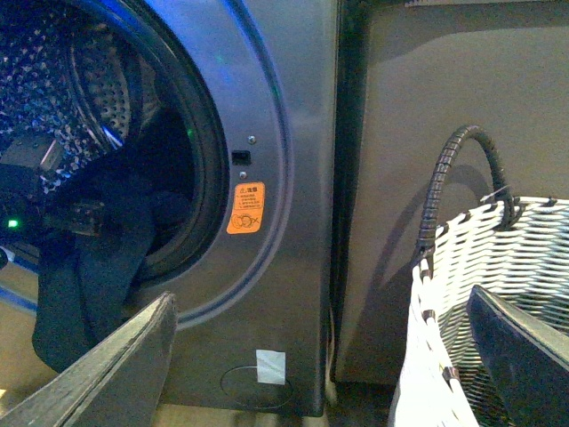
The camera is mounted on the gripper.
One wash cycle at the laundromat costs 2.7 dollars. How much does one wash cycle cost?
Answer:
2.7 dollars
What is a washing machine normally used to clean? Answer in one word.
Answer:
Clothes
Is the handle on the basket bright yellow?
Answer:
No, it's dark.
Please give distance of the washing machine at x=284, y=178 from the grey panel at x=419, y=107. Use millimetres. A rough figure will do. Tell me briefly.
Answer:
Approximately 140 millimetres.
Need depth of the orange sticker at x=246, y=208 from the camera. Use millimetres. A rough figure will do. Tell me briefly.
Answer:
It's 372 millimetres away.
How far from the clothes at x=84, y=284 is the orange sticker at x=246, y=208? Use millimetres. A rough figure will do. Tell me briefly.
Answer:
About 242 millimetres.
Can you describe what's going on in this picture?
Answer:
A gripper's view shows a grey front-loading machine with dark fabric hanging out of its round opening, next to a woven black-and-white basket.
